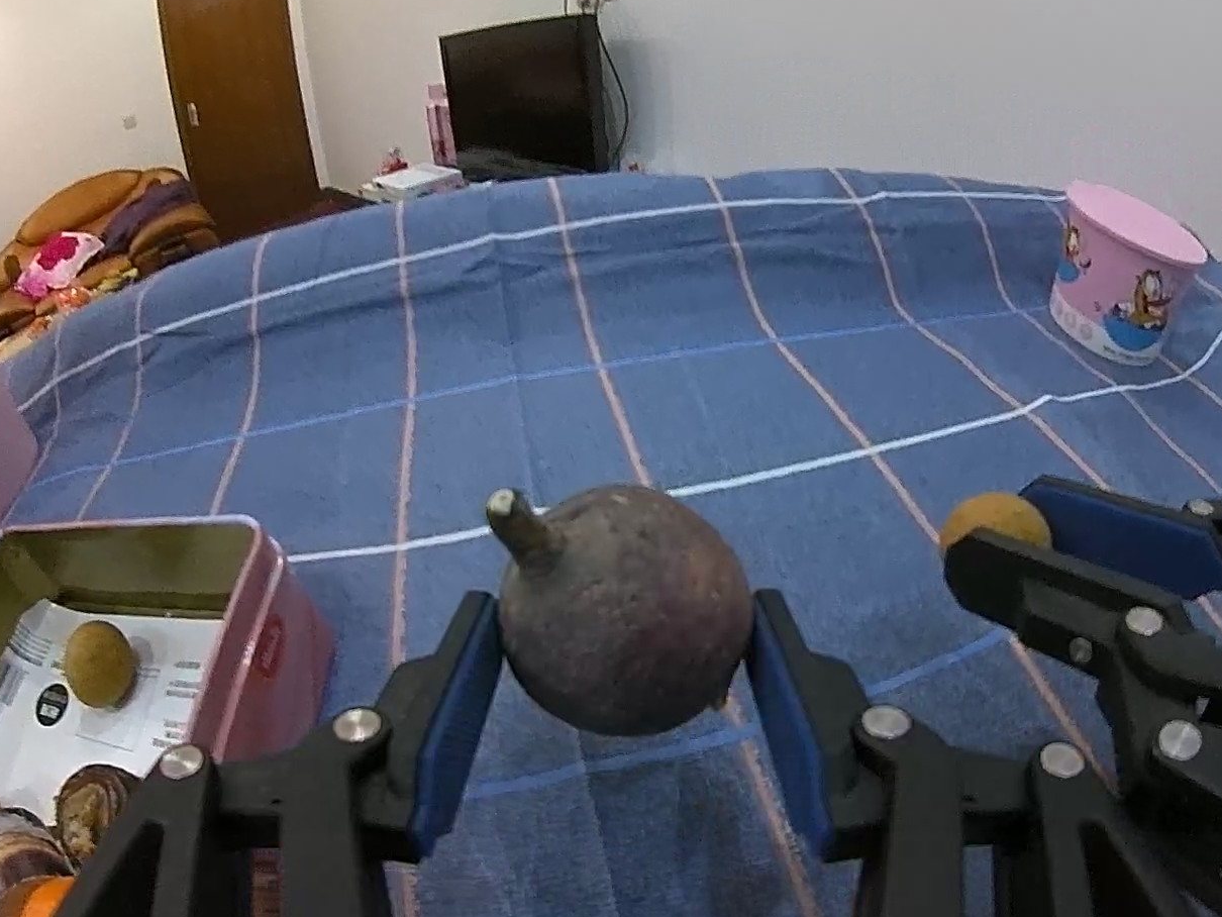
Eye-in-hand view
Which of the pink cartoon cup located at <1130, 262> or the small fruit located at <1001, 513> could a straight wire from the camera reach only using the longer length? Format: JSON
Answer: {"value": "the pink cartoon cup"}
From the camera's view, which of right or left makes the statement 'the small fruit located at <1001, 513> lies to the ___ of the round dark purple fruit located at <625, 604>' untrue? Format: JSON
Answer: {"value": "left"}
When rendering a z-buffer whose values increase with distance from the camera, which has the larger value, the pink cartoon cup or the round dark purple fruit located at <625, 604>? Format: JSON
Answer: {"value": "the pink cartoon cup"}
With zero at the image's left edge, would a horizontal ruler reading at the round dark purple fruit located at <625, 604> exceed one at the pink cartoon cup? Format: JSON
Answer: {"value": "no"}
